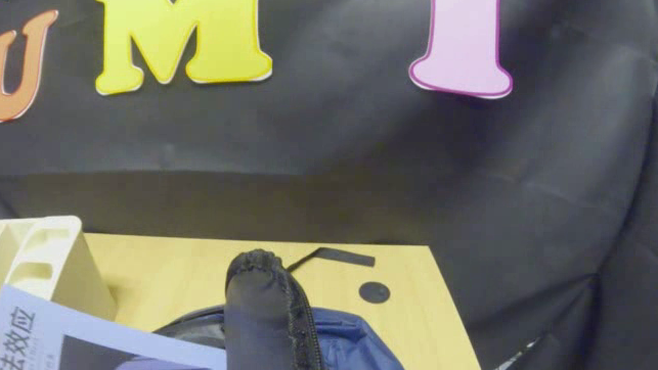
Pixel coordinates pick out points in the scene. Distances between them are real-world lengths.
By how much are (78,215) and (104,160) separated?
0.678 ft

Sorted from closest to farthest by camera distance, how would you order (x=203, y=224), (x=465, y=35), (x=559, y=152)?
(x=465, y=35), (x=559, y=152), (x=203, y=224)

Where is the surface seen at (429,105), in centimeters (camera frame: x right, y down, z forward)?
(16.0, -15.3, 52.4)

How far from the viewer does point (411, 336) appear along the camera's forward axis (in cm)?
45.4

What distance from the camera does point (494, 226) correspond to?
61.8cm

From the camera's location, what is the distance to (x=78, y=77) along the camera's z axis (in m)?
0.531

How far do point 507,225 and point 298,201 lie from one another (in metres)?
0.418

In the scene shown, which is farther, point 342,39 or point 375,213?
point 375,213

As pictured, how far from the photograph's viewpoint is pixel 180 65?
52.9 cm

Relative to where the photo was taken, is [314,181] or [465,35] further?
[314,181]

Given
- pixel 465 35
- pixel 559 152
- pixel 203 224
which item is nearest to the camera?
pixel 465 35

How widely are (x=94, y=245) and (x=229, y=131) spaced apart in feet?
1.545

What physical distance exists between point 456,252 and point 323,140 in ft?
1.255

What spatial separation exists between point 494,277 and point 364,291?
0.332 metres

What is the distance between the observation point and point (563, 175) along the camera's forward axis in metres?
0.548

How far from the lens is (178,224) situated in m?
0.669

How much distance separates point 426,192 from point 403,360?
0.339 metres

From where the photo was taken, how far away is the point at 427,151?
56.6cm

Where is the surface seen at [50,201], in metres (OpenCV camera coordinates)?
(-0.692, -0.007, 0.637)

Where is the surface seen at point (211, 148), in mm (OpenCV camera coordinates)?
(-207, -82, 583)

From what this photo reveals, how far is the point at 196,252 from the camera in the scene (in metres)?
0.647

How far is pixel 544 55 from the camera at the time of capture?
46.2 centimetres

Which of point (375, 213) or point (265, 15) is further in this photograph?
point (375, 213)
